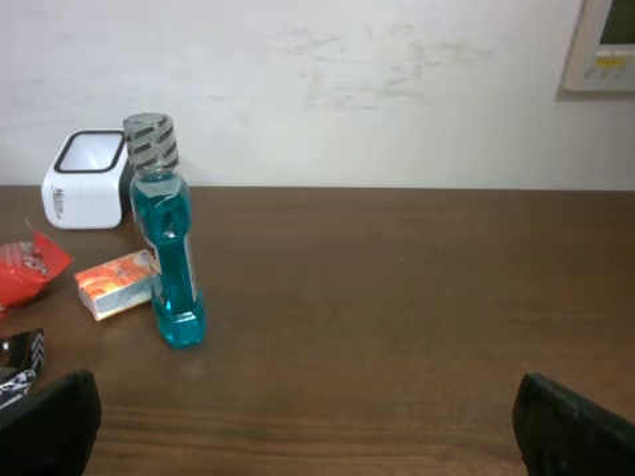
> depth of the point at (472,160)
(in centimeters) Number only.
61.6
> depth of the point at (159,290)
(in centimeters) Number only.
32.3
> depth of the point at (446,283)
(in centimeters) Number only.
42.4
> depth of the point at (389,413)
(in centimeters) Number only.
29.0
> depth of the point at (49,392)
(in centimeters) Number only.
7.8
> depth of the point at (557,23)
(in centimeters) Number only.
52.2
